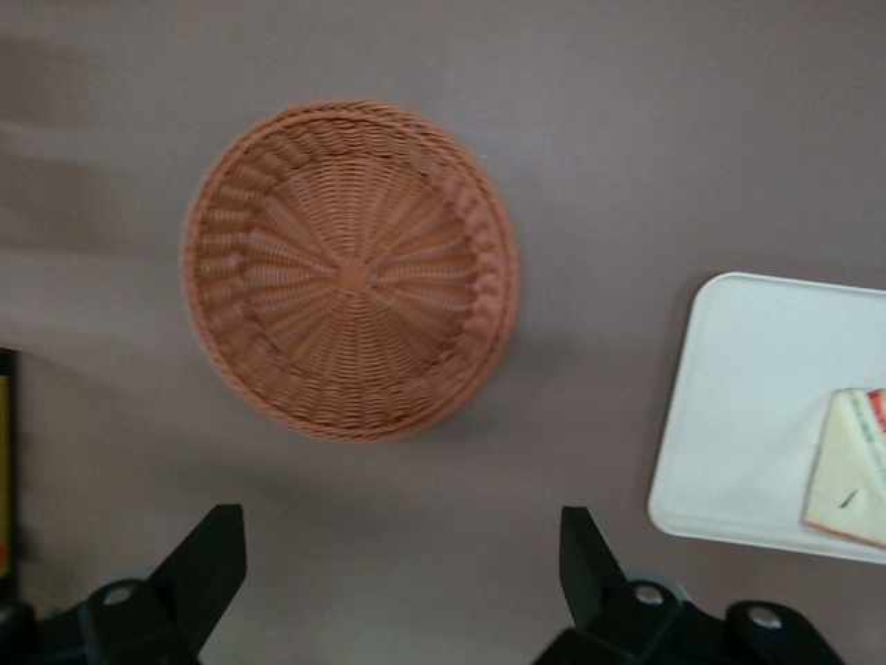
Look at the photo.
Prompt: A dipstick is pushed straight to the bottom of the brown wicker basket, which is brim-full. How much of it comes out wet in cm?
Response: 4

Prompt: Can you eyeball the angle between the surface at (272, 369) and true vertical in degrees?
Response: 39

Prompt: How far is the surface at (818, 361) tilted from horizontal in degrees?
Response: 0

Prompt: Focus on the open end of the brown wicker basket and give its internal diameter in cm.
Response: 27

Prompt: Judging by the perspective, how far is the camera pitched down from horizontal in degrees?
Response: 78

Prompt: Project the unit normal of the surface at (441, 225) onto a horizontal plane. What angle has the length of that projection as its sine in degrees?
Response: 1

